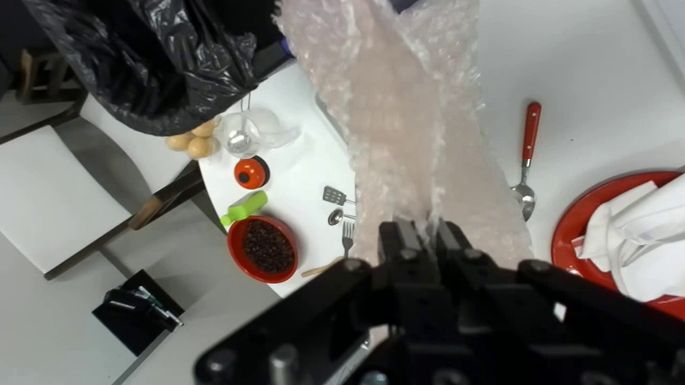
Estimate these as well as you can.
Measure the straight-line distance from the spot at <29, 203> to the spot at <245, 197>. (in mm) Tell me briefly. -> roughly 785 mm
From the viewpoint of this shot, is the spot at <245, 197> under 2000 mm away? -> yes
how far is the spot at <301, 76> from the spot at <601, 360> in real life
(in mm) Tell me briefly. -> 667 mm
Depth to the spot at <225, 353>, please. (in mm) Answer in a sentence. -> It's 86 mm away.
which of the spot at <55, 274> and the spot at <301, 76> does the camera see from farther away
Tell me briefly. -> the spot at <55, 274>
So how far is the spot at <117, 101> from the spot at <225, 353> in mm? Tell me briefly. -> Best guess: 338 mm.
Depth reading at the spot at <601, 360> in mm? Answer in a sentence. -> It's 78 mm away.
